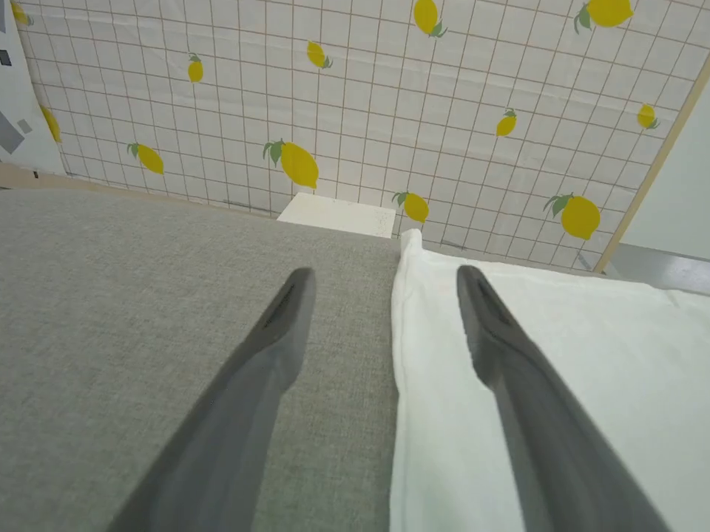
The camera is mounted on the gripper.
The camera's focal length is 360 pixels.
The distance between the lens and the white box at (337, 214) is 74.2 centimetres.
The distance between the lens and the lemon-patterned wall at (358, 97) is 66.4 centimetres.
The distance between the lens and the garment at (640, 383) is 16.6 centimetres.
The distance between the lens and point (183, 320) is 17.7 centimetres.
